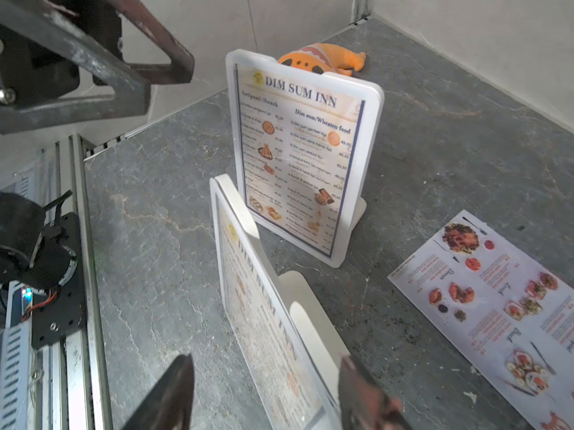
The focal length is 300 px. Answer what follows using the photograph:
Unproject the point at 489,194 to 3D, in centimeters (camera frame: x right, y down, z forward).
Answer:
(27.0, -2.7, 41.2)

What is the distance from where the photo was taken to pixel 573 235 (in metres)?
0.373

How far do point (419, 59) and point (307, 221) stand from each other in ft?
1.389

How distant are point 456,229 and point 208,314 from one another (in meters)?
0.334

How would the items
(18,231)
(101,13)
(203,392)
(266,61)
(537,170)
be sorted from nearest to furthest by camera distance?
(203,392) < (101,13) < (266,61) < (18,231) < (537,170)

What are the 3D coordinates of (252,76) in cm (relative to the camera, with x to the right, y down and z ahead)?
(-3.6, -13.2, 29.2)

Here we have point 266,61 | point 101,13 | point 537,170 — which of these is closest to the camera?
point 101,13

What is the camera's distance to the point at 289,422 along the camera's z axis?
235mm

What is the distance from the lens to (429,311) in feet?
1.142

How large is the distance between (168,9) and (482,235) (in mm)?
632

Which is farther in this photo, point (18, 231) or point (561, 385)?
point (18, 231)

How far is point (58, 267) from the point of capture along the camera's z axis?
40.2 centimetres

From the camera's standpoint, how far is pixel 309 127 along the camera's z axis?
0.287 meters

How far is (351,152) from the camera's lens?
0.274 m

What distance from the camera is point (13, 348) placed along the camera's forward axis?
38.5cm

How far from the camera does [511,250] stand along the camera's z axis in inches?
14.68

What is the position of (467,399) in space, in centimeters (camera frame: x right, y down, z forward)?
(17.4, 16.7, 30.8)

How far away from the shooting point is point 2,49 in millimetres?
117

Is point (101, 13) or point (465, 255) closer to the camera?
point (101, 13)

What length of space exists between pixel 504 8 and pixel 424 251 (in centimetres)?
39.1

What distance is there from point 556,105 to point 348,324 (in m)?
0.453

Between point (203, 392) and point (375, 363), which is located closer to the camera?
point (203, 392)

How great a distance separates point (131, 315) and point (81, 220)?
0.201 m
